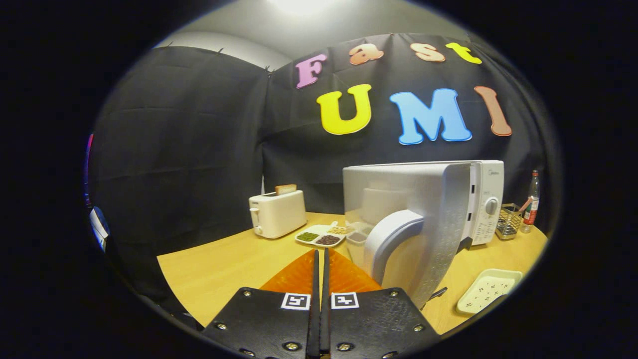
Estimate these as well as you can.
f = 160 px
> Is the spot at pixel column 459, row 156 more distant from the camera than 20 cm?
Yes
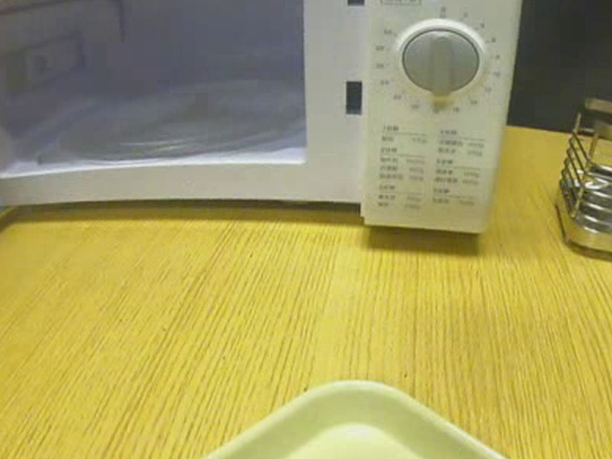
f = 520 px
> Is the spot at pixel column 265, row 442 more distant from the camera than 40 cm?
No
